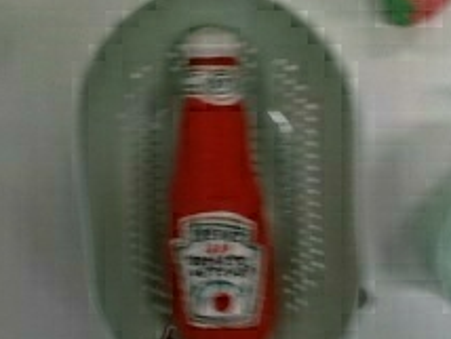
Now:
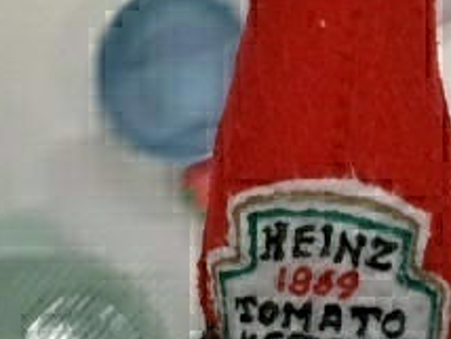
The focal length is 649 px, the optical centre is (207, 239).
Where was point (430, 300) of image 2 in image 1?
moved
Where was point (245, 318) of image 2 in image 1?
moved
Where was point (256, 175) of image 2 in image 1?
moved
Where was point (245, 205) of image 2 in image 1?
moved
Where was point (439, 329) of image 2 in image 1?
moved
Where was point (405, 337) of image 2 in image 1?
moved
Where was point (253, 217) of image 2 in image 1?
moved
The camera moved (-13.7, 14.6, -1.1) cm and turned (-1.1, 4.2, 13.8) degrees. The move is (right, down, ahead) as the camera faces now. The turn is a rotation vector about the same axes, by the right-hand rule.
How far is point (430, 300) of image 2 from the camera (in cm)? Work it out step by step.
Match in image 1: it moved, so can't triangulate
Depth ≈ 13.7 cm
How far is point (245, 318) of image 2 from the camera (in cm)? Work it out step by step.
Match in image 1: it moved, so can't triangulate
Depth ≈ 13.8 cm
